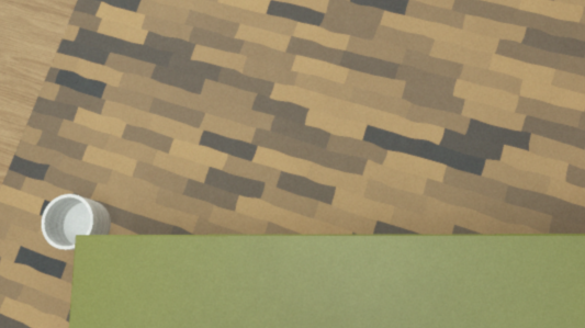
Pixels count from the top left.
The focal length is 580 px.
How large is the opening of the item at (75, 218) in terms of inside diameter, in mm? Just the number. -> 27
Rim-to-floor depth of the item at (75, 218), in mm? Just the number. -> 22
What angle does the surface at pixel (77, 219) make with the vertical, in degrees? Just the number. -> 90
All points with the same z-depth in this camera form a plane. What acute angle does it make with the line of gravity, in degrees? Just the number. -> 79
